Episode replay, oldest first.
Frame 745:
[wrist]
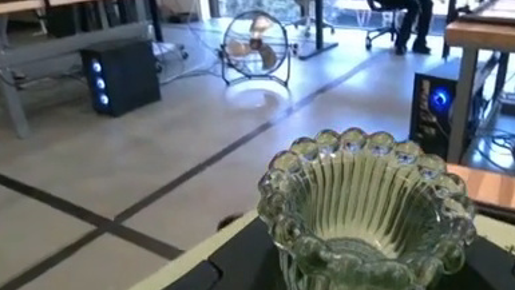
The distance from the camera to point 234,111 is three hundred thirty-one centimetres.
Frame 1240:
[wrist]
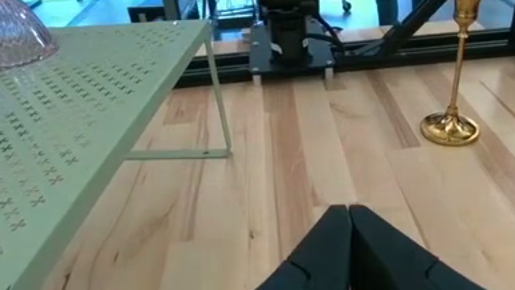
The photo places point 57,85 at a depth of thirty-four centimetres.
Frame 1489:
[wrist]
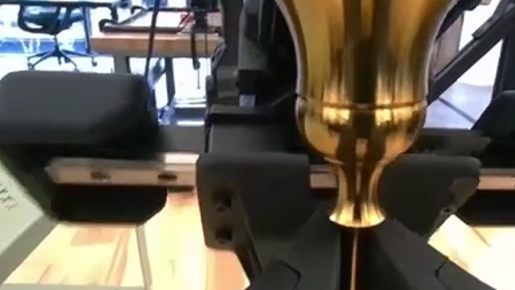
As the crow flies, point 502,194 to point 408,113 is nine centimetres.
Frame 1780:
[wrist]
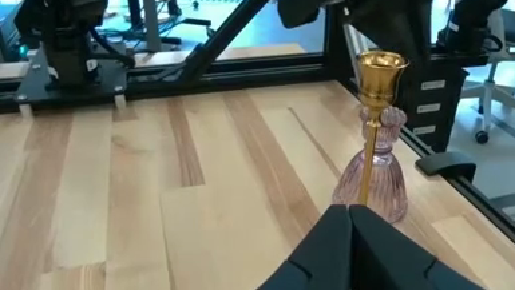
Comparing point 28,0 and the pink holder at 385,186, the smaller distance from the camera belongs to the pink holder at 385,186.
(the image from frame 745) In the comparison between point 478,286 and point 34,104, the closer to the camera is point 478,286.
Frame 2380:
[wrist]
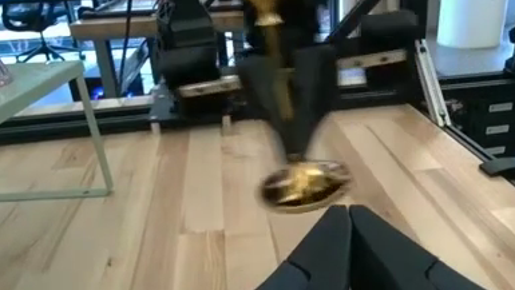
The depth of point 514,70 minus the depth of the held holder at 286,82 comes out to forty-six centimetres.
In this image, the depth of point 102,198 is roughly fifty-three centimetres.
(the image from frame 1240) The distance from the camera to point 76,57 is thirty-eight centimetres.
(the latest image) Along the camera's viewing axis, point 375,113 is seventy-one centimetres out.
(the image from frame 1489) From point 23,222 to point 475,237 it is forty-four centimetres.
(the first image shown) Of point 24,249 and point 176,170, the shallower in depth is point 24,249.
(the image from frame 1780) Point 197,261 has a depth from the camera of thirty-four centimetres.
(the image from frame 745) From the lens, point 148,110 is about three hundred forty-seven centimetres away.
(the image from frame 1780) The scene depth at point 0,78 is sixty-eight centimetres.
